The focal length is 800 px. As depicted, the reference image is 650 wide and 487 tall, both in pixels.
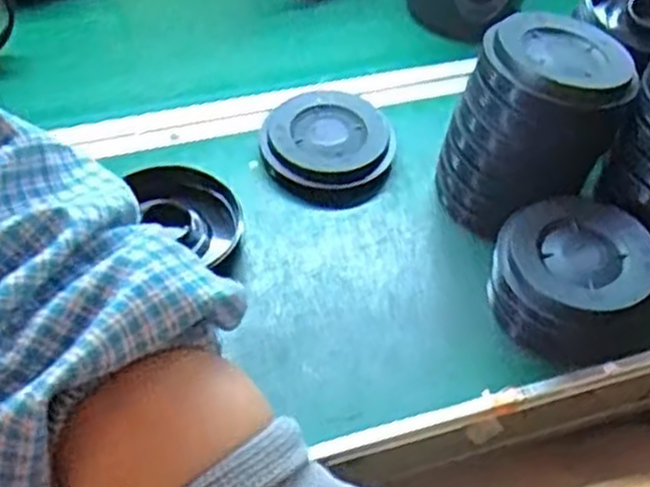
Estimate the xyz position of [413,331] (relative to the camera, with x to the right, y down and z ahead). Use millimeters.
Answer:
(69, 68, 620)

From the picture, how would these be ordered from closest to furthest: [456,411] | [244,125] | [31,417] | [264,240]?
[31,417]
[456,411]
[264,240]
[244,125]

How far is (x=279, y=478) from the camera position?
0.700ft

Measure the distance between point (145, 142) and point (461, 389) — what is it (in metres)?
0.365

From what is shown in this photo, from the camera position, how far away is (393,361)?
0.598 m

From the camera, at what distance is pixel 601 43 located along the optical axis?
64.6 cm

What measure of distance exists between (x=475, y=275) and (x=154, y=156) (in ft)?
0.975

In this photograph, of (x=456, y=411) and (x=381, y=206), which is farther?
(x=381, y=206)

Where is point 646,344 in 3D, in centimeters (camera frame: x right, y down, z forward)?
(25.7, 8.1, 63.9)

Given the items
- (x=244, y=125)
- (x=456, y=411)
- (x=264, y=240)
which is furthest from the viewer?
(x=244, y=125)

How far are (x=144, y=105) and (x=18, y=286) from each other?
1.909 ft

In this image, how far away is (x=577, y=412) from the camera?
0.732 m

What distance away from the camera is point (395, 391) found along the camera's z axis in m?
0.579

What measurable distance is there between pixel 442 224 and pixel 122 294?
522 millimetres

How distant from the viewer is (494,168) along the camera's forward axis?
0.678m

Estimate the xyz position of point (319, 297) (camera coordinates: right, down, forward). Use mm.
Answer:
(-4, 43, 636)

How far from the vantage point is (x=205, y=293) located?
21.9 cm

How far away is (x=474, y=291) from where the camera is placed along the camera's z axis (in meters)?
0.653

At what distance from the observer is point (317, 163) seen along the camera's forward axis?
70.9 centimetres

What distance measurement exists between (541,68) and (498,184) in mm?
113

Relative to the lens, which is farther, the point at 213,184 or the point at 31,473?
the point at 213,184

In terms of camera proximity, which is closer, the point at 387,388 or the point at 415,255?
the point at 387,388

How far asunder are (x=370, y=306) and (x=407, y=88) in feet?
0.892
